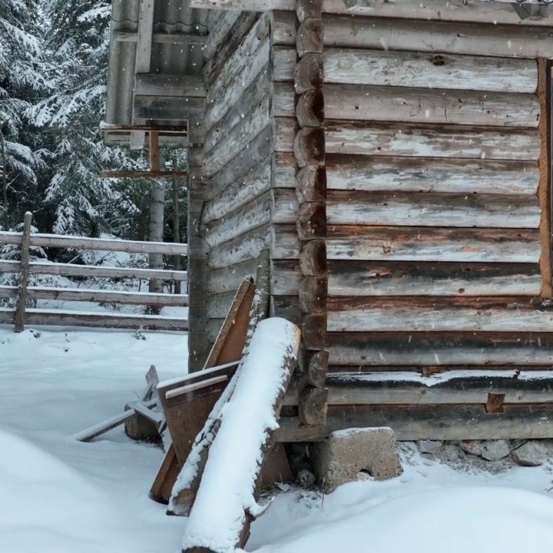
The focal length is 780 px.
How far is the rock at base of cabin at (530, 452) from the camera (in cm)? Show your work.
Opposite edges: (511, 453), (548, 453)
Physical size ≈ 26.9 cm
Apparent size = 548 - 511 = 37 px
Depth = focal length × physical size / apparent size = 780 × 26.9 / 37 = 567.1 cm
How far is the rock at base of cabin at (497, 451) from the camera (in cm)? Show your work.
Opposite edges: (481, 450), (511, 450)
Physical size ≈ 21.3 cm
Apparent size = 511 - 481 = 30 px
Depth = focal length × physical size / apparent size = 780 × 21.3 / 30 = 553.8 cm
